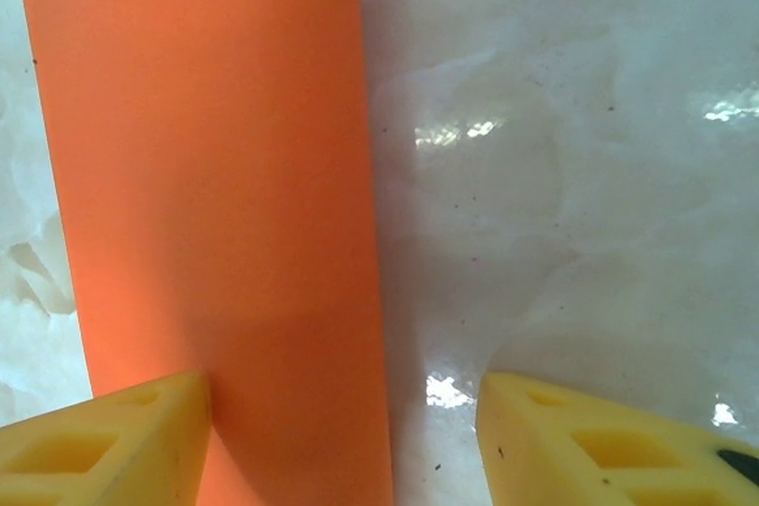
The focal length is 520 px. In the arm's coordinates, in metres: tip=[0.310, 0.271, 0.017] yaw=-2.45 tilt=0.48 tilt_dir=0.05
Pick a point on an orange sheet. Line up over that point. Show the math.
Orange sheet: pixel (192, 8)
Going straight down, the gripper lands at: (345, 396)
Gap right in the picture ≈ -0.023 m
Gap up in the picture ≈ 0.067 m
Picture right, in the arm's axes = (cos(yaw), sin(yaw)) = (cos(-2.45), sin(-2.45)) = (-0.770, -0.638)
Picture up, in the arm's axes = (-sin(yaw), cos(yaw)) = (0.638, -0.770)
Move = gap right × picture right + gap up × picture up = -0.023 × (-0.770, -0.638) + 0.067 × (0.638, -0.770) = (0.060, -0.037) m
Goal = tip + move = (0.310, 0.271) + (0.060, -0.037) = (0.370, 0.234) m
Length of the move = √(0.060² + (-0.037)²) = 0.070 m
Lined up before moving (within 0.02 m)? 0.070 ≥ 0.02, so no
